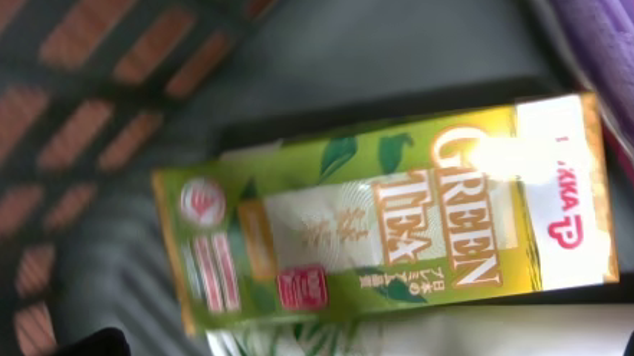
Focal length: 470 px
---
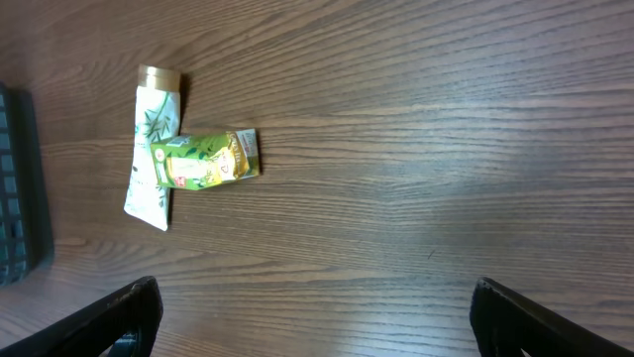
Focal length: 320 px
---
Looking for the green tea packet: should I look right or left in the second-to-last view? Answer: right
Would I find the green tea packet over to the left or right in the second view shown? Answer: left
